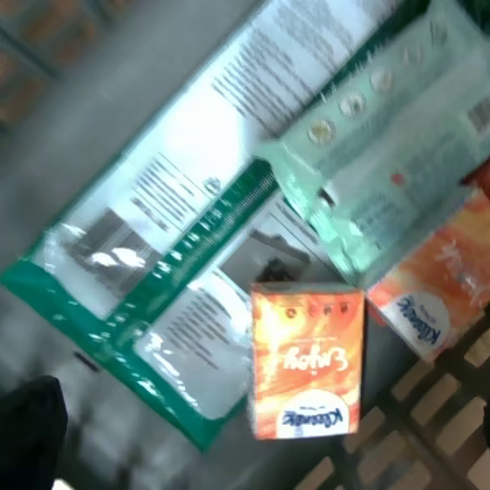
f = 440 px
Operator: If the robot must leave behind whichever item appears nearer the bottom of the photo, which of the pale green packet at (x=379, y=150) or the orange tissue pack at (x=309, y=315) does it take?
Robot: The pale green packet.
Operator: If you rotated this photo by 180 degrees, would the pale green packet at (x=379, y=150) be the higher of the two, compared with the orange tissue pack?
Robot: No.
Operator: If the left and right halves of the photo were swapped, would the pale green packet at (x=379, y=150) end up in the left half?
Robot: Yes.
